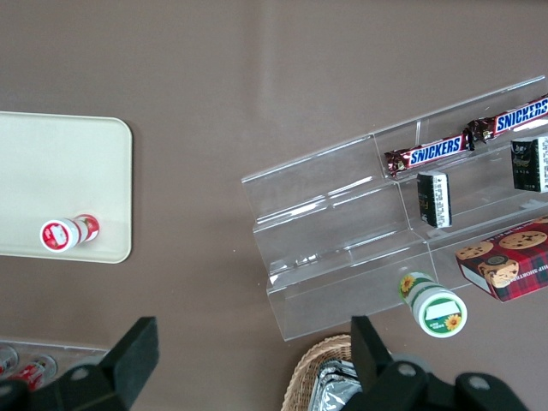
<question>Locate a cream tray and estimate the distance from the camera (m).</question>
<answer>x=61, y=171, 0.60 m</answer>
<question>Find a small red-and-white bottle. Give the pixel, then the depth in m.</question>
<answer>x=64, y=234, 0.52 m</answer>
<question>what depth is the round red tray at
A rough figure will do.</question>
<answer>The camera can't see the round red tray from here.</answer>
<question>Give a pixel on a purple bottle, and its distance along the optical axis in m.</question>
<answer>This image doesn't seem to have a purple bottle in it.</answer>
